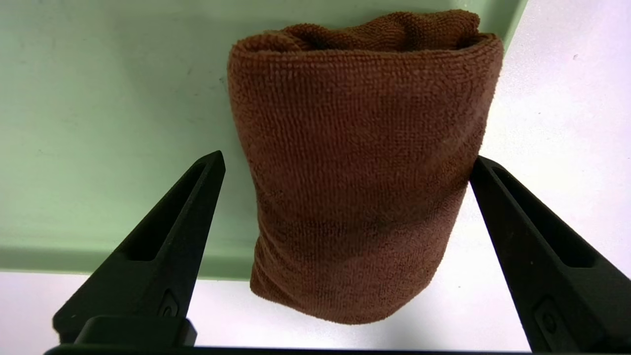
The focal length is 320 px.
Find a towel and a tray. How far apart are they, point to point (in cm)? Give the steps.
Towel: pixel (365, 162), depth ≈ 9.1 cm
Tray: pixel (98, 98), depth ≈ 13.8 cm
Gap across the image ≈ 11.3 cm
Depth gap = 13.8 − 9.1 = 4.7 cm
Distance = √(gap across the image² + depth gap²) = √(11.3² + 4.7²) = 12.2 cm
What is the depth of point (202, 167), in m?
0.11
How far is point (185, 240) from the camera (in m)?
0.09
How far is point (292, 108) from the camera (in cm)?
7.8
